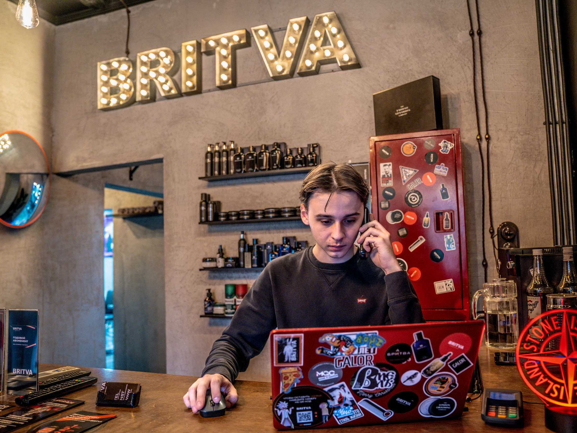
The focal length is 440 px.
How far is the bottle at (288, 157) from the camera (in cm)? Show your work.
Edges: (289, 148), (289, 168)
Actual size ≈ 10.6 cm
Apparent size = 168 - 148 = 20 px
Depth = focal length × actual size / apparent size = 440 × 10.6 / 20 = 233.2 cm
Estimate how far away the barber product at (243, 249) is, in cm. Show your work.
Edges: (243, 231), (242, 268)
Actual size ≈ 20.4 cm
Apparent size = √((243 - 242)² + (268 - 231)²) = 37 px
Depth = focal length × actual size / apparent size = 440 × 20.4 / 37 = 242.6 cm
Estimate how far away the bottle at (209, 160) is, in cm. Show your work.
Edges: (209, 143), (209, 176)
Actual size ≈ 19.0 cm
Apparent size = 176 - 143 = 33 px
Depth = focal length × actual size / apparent size = 440 × 19.0 / 33 = 253.3 cm
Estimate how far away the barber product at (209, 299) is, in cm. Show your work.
Edges: (210, 288), (207, 314)
Actual size ≈ 14.6 cm
Apparent size = √((210 - 207)² + (314 - 288)²) = 26 px
Depth = focal length × actual size / apparent size = 440 × 14.6 / 26 = 247.1 cm
